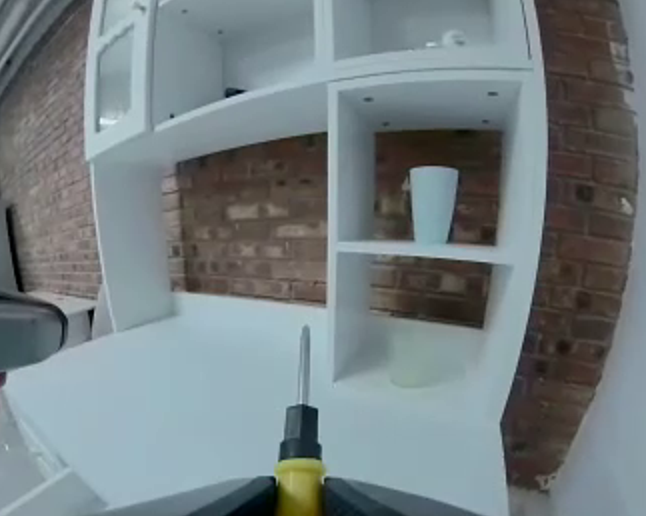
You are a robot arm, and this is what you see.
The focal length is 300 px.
Where in the image do you see a white cup, and how far from the camera (in cm)? Don't guess: give "none" if it isn't shown. -> (431,205), 50 cm
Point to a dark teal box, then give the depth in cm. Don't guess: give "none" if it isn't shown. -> none
